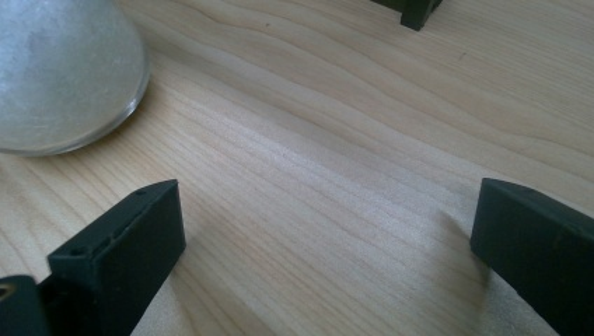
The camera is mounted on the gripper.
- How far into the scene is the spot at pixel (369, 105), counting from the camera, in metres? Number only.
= 0.140
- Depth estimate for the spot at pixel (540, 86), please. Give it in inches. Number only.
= 5.8
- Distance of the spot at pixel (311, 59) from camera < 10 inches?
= Yes
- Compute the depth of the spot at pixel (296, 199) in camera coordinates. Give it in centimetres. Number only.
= 11.8
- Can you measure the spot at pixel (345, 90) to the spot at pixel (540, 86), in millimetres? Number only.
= 96
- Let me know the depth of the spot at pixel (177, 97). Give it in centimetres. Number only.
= 14.1
